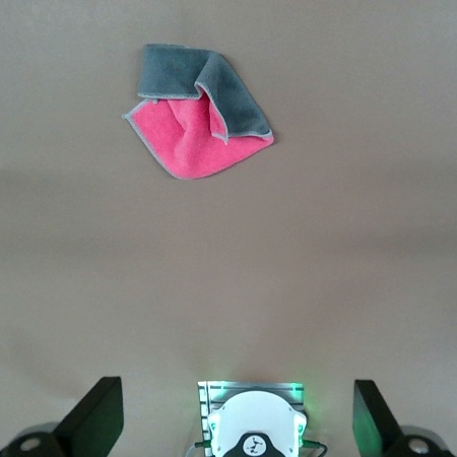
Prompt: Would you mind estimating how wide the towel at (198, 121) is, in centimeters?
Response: around 15.7 cm

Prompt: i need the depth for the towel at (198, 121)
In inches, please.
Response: around 20.1 in

